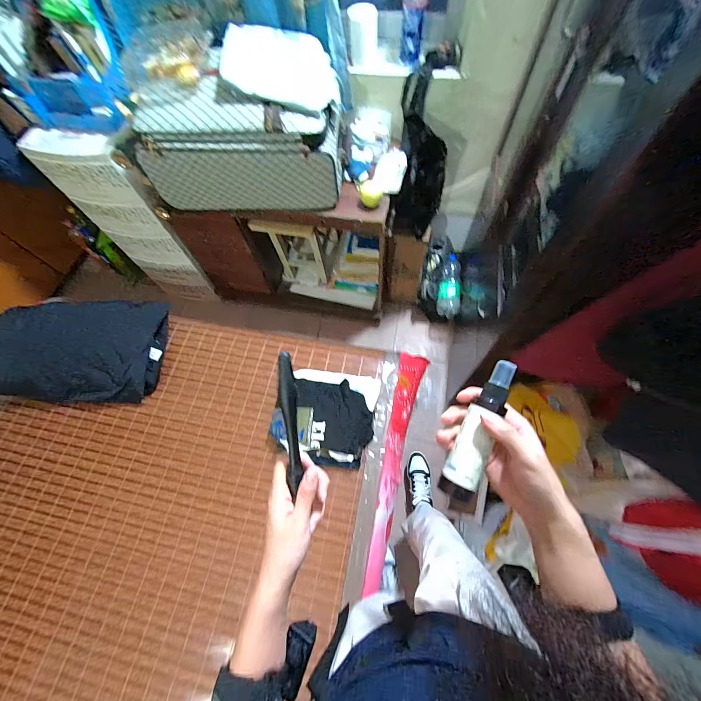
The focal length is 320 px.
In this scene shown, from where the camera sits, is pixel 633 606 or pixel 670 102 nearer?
pixel 670 102

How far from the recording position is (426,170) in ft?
3.487

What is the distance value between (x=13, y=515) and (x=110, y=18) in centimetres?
146.4

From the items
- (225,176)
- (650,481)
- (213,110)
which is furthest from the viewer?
(225,176)

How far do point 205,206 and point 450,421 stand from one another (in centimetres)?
104.0

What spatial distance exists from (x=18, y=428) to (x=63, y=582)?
52.5cm

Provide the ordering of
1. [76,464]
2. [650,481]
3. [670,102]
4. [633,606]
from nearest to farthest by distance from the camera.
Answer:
1. [670,102]
2. [633,606]
3. [650,481]
4. [76,464]

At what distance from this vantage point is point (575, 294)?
2.090 feet

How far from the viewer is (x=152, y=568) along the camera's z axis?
36.76 inches

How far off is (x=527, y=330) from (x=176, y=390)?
3.644 feet

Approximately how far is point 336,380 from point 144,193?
0.915m

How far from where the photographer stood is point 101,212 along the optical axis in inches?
45.01

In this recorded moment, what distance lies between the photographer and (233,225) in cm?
112.5

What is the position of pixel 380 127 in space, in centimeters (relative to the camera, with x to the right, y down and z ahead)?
(10.1, -73.7, 106.2)

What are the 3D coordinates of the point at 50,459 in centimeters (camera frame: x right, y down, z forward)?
(-98.8, 35.9, 106.0)

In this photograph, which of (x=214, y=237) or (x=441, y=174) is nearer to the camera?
(x=441, y=174)

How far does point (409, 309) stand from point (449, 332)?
222 millimetres

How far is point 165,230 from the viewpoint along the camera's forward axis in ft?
4.053

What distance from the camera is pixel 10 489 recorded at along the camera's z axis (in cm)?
103.0

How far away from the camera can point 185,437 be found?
1.068m

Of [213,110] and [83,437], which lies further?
[83,437]

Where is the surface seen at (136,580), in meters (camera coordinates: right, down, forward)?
(-0.614, 0.659, 0.922)

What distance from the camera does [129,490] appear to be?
3.331ft
